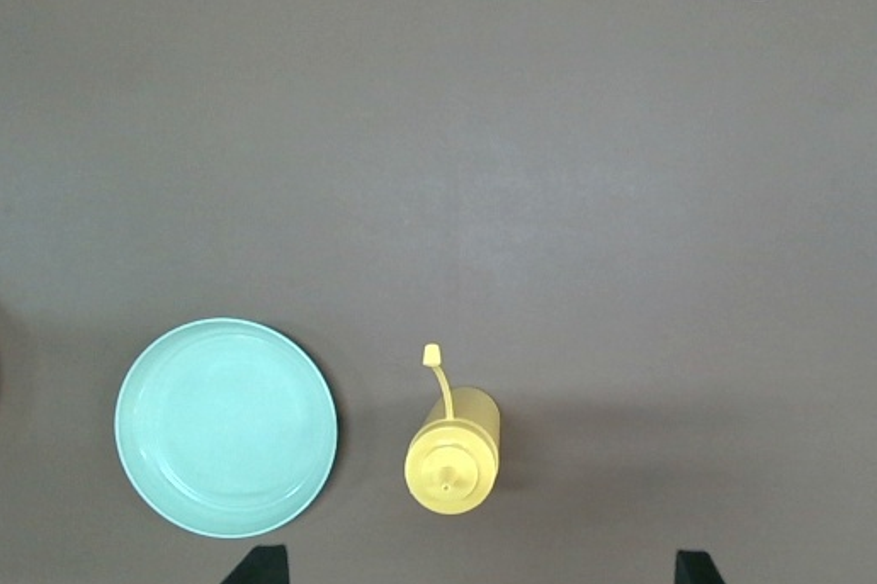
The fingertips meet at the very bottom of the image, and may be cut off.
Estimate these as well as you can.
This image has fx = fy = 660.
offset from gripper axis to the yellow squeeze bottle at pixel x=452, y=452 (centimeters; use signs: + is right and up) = (-3.8, -5.4)
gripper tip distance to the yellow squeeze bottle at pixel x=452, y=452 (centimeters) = 27.4
